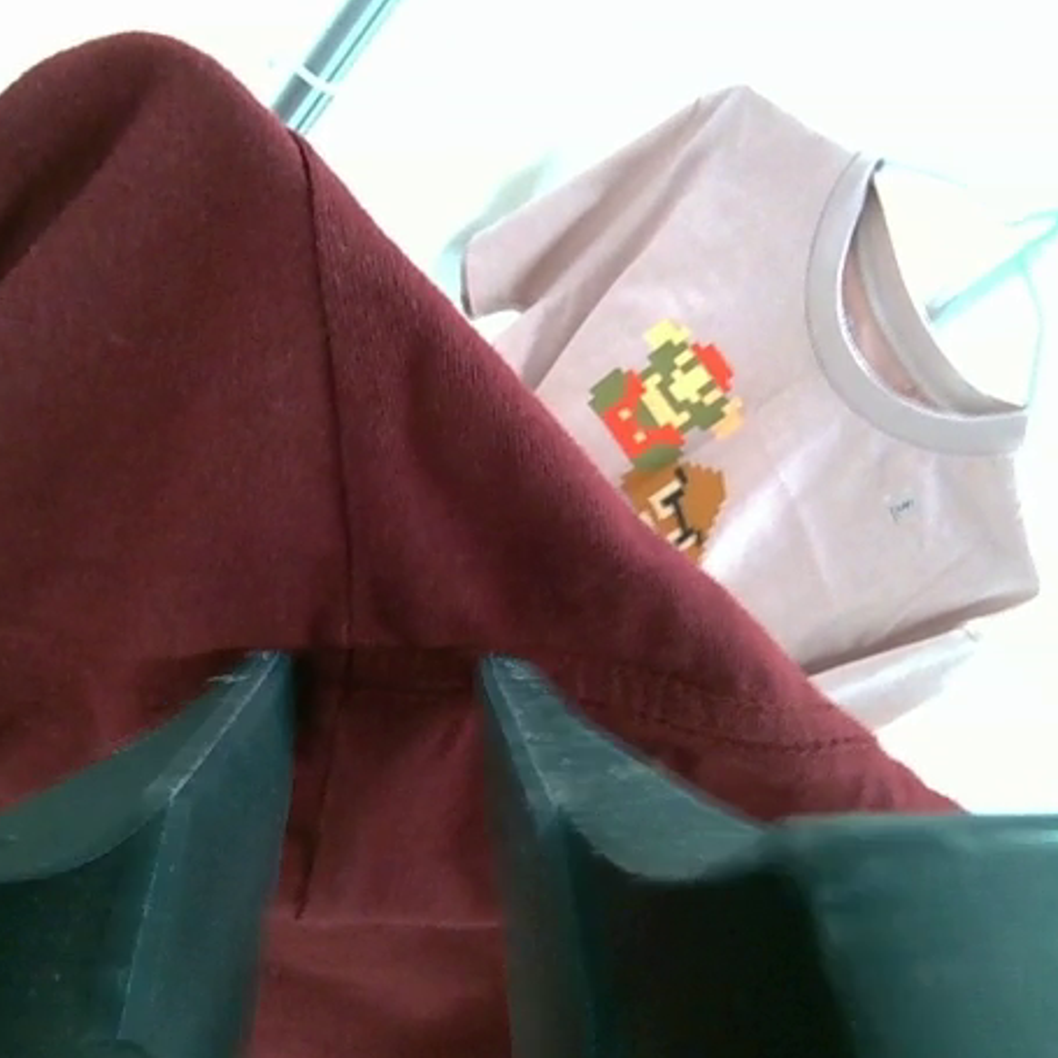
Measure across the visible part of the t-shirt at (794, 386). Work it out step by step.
Real span ≈ 40.3 cm
Edges: (608, 158), (982, 616)
Apparent span = √((982 − 608)² + (616 − 158)²) = 591 px
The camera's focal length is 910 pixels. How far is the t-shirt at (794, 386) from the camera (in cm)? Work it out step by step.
Depth = focal length × real span ÷ apparent span = 910 × 40.3 ÷ 591 = 62.1 cm
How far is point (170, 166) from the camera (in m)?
0.117
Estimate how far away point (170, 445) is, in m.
0.132
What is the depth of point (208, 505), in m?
0.134
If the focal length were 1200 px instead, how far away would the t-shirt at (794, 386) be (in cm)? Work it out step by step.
Depth = focal length × real span ÷ apparent span = 1200 × 40.3 ÷ 591 = 81.8 cm
